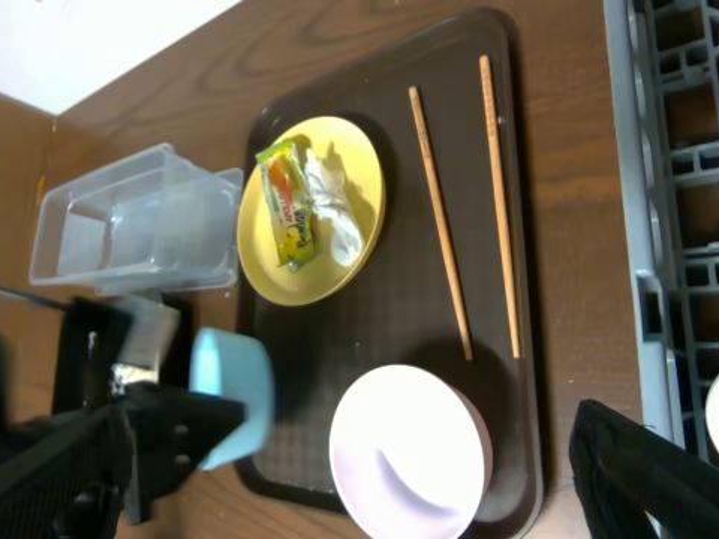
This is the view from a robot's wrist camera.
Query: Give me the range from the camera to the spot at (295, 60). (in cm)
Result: 53.9 cm
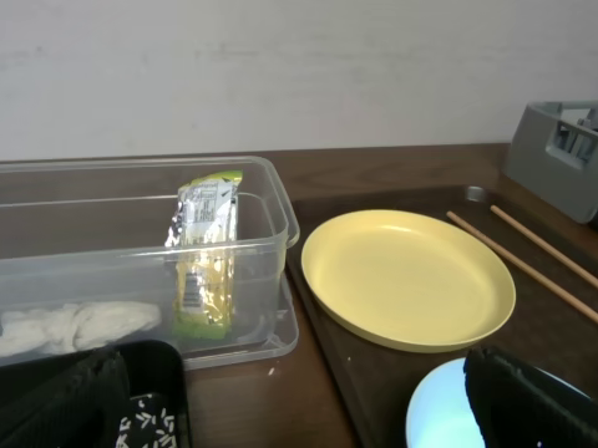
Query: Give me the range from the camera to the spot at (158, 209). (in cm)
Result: 35.0 cm
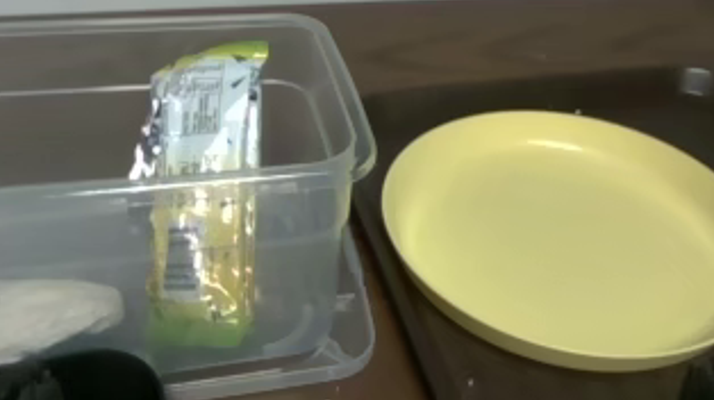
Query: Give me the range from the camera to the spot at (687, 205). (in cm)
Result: 38.6 cm
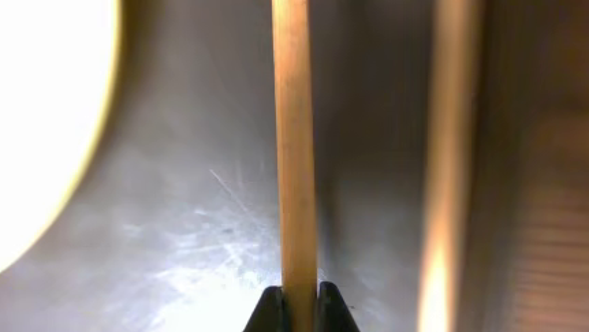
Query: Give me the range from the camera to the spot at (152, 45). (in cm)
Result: 13.3 cm
